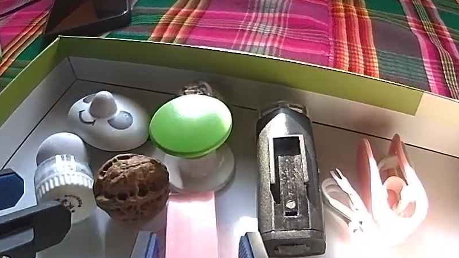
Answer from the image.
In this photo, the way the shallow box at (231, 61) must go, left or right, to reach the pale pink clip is right.
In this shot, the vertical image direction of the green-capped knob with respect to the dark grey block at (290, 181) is up.
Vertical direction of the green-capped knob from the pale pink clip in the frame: up
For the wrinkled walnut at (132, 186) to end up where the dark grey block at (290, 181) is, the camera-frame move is 6 cm to the right, 0 cm up and 0 cm back.
